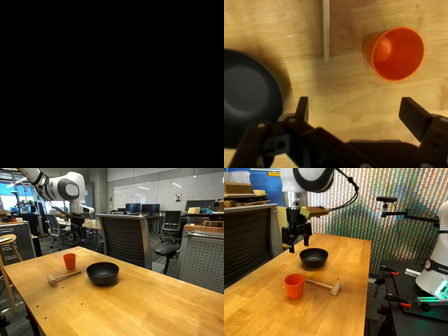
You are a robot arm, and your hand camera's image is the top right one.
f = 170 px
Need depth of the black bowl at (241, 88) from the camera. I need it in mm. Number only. 316
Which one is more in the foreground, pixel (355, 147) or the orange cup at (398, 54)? pixel (355, 147)
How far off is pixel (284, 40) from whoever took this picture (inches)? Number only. 11.9
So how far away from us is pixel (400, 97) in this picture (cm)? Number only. 36.8
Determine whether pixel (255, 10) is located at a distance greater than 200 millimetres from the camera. yep
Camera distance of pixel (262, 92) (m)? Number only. 0.324
